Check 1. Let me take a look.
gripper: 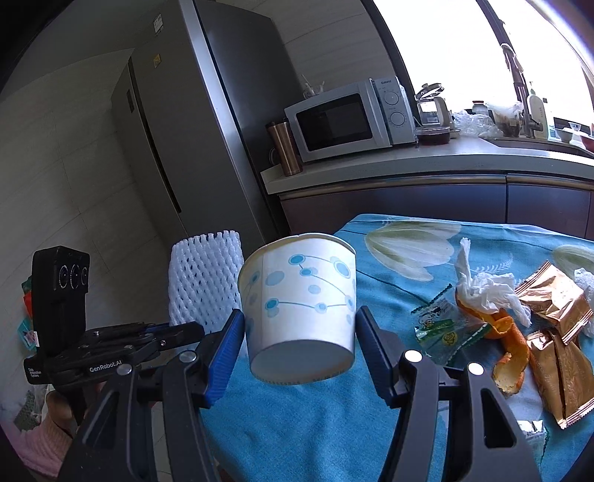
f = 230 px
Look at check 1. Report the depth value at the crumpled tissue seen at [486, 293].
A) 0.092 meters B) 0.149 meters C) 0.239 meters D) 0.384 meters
B
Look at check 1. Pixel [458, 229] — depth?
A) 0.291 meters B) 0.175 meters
A
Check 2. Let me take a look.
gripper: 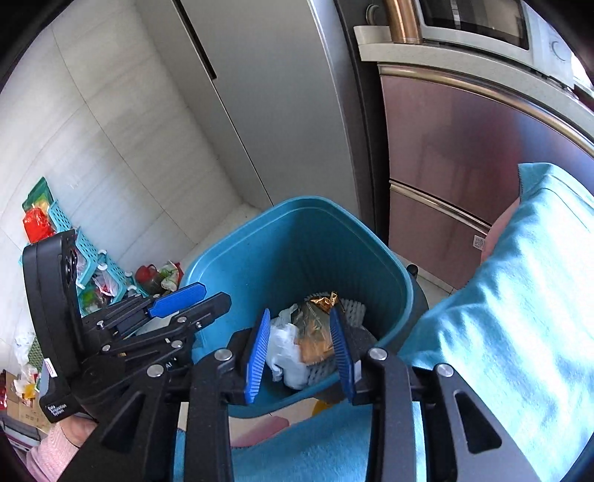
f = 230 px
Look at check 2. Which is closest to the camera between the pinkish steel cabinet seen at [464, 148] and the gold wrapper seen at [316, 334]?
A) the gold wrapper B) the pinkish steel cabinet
A
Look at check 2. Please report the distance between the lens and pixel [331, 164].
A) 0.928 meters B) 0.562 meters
B
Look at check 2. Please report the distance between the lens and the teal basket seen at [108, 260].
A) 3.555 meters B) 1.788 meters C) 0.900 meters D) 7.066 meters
C
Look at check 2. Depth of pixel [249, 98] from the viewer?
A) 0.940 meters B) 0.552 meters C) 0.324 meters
B
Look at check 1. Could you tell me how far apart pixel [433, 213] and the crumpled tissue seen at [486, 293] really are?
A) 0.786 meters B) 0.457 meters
B
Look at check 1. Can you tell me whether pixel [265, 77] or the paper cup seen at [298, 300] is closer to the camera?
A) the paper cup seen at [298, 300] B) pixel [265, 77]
A
